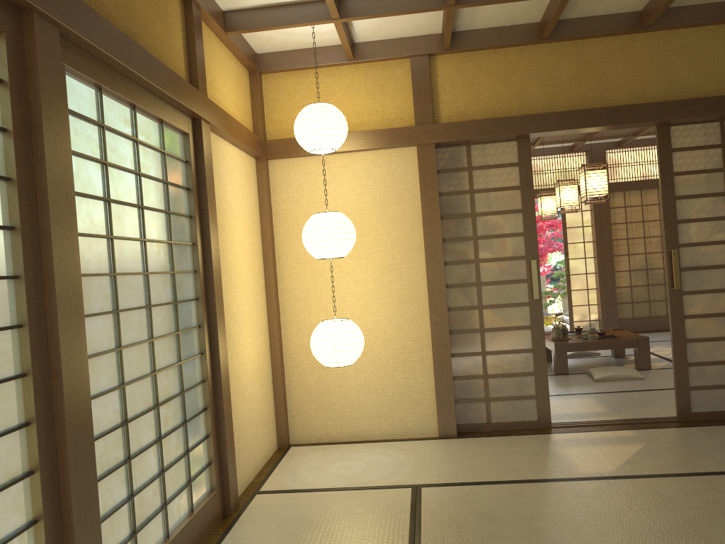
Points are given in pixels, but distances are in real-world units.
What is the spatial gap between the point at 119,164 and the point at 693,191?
161 inches

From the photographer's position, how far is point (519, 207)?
485 cm

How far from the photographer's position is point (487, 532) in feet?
9.96

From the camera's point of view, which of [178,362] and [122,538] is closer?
[122,538]

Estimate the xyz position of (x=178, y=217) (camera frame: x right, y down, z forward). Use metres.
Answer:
(-0.95, -0.28, 3.26)

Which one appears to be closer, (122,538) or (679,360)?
(122,538)

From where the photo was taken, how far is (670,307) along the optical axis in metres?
4.74

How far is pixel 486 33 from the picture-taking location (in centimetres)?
467

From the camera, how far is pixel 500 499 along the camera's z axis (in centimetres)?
344

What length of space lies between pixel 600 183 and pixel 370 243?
2.66 m

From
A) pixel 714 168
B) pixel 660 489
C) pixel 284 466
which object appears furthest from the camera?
pixel 714 168

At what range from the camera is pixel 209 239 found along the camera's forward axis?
3511 mm

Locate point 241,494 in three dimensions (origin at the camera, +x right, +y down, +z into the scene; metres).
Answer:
(-0.74, 1.37, 3.87)

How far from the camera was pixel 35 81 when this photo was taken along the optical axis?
2.00 metres

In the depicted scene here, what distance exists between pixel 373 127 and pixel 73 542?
3.59m

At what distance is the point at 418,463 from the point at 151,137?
2633mm

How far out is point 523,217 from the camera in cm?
484

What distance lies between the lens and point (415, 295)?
15.8 feet

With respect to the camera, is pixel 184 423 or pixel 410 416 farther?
pixel 410 416

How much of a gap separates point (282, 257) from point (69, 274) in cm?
284

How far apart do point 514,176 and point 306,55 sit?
6.05ft

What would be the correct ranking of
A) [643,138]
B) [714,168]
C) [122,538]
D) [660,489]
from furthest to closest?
[643,138]
[714,168]
[660,489]
[122,538]

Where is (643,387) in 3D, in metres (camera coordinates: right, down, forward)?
(2.64, 1.09, 5.91)
